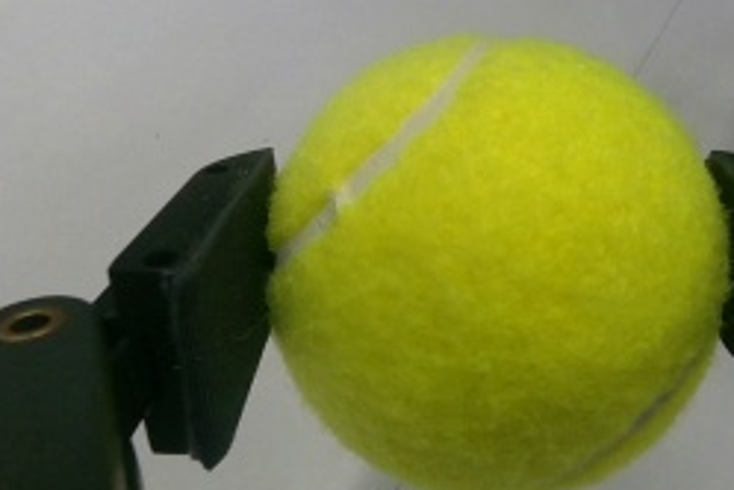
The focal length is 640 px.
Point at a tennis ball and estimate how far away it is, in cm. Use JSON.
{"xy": [499, 261], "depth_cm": 7.9}
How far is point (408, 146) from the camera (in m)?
0.083
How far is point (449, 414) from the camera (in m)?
0.084
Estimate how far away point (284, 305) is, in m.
0.094
